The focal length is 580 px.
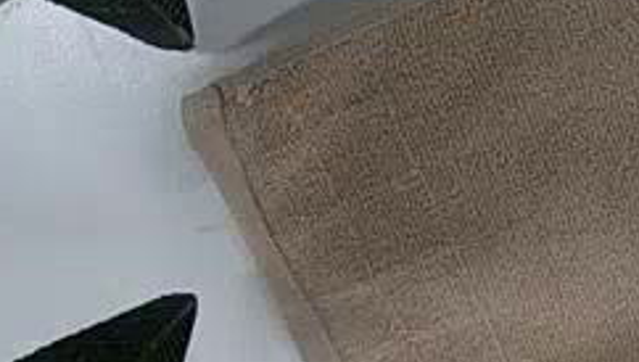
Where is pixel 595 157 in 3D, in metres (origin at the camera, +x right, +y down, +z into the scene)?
(0.098, -0.008, 0.191)

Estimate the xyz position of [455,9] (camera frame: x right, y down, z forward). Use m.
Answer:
(0.045, -0.057, 0.186)

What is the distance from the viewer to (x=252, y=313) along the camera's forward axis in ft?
0.739

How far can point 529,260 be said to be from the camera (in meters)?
0.204

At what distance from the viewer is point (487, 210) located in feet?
0.662

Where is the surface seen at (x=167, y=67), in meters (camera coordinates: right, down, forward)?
(-0.051, -0.039, 0.206)

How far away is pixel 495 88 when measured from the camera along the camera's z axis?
0.624 feet

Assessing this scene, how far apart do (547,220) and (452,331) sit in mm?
56

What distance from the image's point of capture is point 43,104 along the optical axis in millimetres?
216

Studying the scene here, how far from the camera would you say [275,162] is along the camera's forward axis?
208 millimetres

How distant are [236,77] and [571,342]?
0.521 ft

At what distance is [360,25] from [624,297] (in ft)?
0.459

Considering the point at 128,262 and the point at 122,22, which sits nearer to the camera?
the point at 122,22

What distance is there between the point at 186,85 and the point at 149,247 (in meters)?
0.062

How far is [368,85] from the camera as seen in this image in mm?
196

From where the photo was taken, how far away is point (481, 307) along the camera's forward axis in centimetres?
21.2

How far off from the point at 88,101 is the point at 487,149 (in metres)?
0.140

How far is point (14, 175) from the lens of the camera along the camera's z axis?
225 millimetres

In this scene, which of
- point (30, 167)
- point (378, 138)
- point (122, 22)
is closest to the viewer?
point (122, 22)

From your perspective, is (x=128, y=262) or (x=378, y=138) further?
(x=128, y=262)

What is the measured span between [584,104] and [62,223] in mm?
193

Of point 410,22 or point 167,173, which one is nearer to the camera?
point 410,22

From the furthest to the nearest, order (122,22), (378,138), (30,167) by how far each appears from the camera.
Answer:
(30,167) → (378,138) → (122,22)
